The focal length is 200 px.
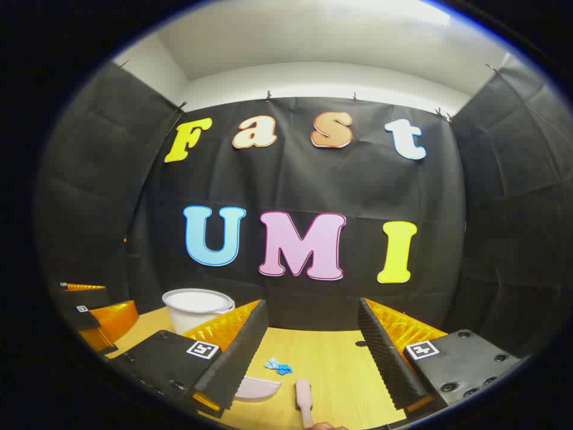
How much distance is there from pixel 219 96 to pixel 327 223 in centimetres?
101.5

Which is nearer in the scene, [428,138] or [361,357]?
[361,357]

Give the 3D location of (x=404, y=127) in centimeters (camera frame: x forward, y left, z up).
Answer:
(69.3, -54.8, 50.0)

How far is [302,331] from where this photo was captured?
66.1 cm

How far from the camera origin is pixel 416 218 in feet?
2.100

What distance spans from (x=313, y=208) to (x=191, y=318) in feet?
1.890

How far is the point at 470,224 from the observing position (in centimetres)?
54.8

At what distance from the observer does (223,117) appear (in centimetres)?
80.0

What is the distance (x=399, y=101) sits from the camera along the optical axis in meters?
0.723

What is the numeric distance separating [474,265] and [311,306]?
757 millimetres

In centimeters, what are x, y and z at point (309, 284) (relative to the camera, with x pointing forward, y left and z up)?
(66.8, -8.1, -29.9)

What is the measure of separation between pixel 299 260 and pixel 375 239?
30.3 cm

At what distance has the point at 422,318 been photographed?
58.0 centimetres

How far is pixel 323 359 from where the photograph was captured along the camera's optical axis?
1.480 ft

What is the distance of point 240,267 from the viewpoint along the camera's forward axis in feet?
2.306

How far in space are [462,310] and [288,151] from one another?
3.749ft

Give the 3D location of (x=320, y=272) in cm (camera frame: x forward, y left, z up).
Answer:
(66.3, -12.1, -24.3)

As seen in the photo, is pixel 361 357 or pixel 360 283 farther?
pixel 360 283

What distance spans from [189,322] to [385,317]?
0.496 meters

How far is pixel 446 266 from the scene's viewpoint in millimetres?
583

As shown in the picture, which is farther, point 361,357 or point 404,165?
point 404,165
